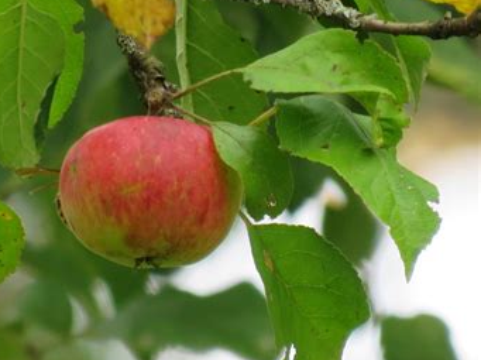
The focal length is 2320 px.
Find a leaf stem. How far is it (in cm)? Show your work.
Pixel: (203, 82)
Opposite edges: (172, 96), (239, 69)
Size in the image = sqrt((239 - 172)^2 + (96 - 69)^2) = 72 px
Actual size: about 2.6 cm
Depth = focal length * actual size / size in the image = 2320 * 2.6 / 72 = 83.8 cm
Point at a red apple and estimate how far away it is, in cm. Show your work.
Pixel: (148, 192)
Opposite edges: (61, 182), (240, 201)
Size in the image = sqrt((240 - 61)^2 + (201 - 182)^2) = 180 px
Actual size: about 6.3 cm
Depth = focal length * actual size / size in the image = 2320 * 6.3 / 180 = 81.2 cm
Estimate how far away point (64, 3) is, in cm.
84.8
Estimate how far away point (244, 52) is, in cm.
89.3
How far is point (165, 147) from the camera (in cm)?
80.3
